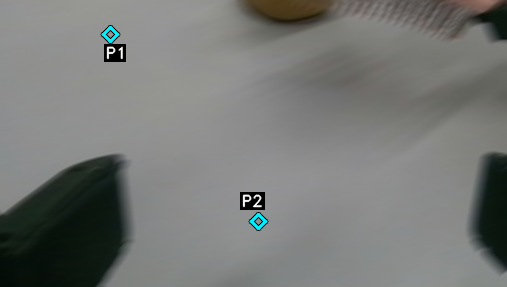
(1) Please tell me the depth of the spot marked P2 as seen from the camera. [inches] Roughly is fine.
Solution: The camera is 6 inches from the spot marked P2.
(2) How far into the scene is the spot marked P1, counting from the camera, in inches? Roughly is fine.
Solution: About 10 inches.
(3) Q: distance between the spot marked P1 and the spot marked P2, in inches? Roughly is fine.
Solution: I get 7 inches.
